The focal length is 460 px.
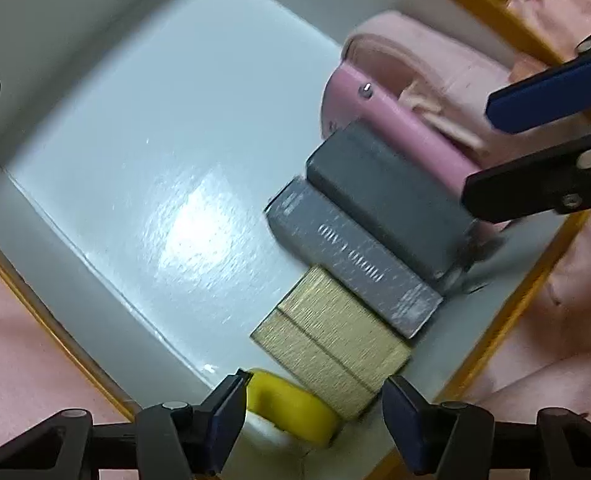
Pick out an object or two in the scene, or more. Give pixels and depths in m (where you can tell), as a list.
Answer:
- dark grey box (392, 197): 0.201 m
- gold box (337, 342)
- pink case (406, 128)

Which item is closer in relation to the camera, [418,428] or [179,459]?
[179,459]

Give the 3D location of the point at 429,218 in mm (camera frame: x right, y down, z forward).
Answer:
(58, -10, 196)

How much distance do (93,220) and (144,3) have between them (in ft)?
0.512

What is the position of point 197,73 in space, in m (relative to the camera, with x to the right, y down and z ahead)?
(-0.062, -0.106, 0.276)

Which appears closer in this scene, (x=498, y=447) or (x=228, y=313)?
(x=498, y=447)

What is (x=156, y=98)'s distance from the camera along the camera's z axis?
275 mm

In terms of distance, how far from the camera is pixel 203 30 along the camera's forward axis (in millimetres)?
282

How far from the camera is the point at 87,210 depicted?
0.264 meters

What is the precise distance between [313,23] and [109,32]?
139 millimetres

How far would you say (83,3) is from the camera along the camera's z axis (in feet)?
0.799

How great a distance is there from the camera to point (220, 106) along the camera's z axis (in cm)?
27.2

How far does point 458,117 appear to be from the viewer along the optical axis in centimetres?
19.3

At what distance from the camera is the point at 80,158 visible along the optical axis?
0.270m

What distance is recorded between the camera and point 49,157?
0.270 meters

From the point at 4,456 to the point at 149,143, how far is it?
0.228 meters

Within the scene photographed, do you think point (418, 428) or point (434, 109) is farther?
point (434, 109)

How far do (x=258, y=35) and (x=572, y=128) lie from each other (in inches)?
7.84
